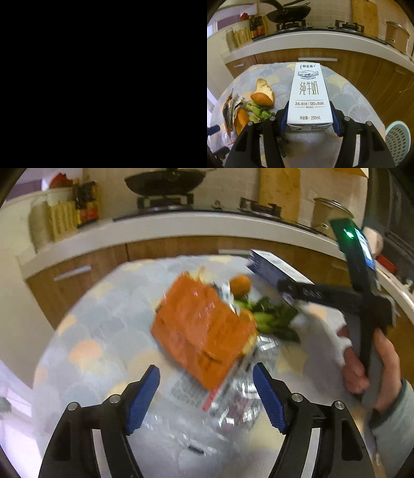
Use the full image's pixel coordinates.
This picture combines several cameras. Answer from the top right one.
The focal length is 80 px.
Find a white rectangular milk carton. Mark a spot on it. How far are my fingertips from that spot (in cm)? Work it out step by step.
Where the fingertips would meet: at (310, 106), depth ≈ 12.9 cm
White rectangular milk carton: at (310, 95), depth ≈ 10.9 cm
Forward = object depth − fingertip depth = 10.9 − 12.9 = -2.0 cm
Right of the fingertips ≈ -0.1 cm
Down from the fingertips ≈ -2.0 cm
Total distance = √(forward² + right² + down²) = √((-2.0)² + (-0.1)² + (-2.0)²) = 2.8 cm
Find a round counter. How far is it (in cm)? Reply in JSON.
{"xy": [346, 98], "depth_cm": 16.8}
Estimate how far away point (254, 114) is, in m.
0.128
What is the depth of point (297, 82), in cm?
12.8
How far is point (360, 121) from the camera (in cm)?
12.7
